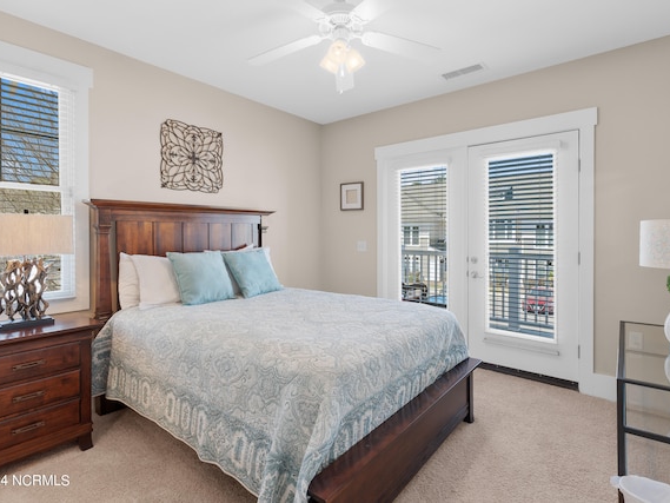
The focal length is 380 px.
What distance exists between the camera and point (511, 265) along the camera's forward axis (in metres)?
3.35

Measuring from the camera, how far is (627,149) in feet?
9.12

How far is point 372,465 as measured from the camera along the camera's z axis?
5.26 feet

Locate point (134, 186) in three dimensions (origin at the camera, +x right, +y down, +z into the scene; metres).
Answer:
(-1.60, -0.52, 3.04)

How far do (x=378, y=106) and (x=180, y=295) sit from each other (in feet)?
9.20

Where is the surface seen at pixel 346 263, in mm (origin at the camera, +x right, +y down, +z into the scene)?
(147, 143, 4549)

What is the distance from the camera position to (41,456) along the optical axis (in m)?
2.18

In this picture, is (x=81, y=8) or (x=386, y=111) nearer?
(x=81, y=8)

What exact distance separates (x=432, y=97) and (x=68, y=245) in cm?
334

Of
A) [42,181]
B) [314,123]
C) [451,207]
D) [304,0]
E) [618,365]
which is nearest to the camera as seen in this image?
[618,365]

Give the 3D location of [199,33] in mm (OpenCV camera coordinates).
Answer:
(-944, -1523, 2650)

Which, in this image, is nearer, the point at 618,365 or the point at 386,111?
the point at 618,365

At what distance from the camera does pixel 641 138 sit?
272 cm

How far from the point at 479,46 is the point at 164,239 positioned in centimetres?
286

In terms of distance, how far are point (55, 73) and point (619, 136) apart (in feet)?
13.4

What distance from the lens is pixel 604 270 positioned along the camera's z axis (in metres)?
2.89

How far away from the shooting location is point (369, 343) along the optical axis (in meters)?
1.79

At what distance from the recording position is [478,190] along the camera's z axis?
350 centimetres

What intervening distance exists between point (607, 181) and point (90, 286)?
158 inches

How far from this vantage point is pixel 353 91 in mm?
3651

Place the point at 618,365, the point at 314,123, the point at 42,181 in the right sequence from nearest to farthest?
the point at 618,365 < the point at 42,181 < the point at 314,123

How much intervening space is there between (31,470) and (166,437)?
0.66m
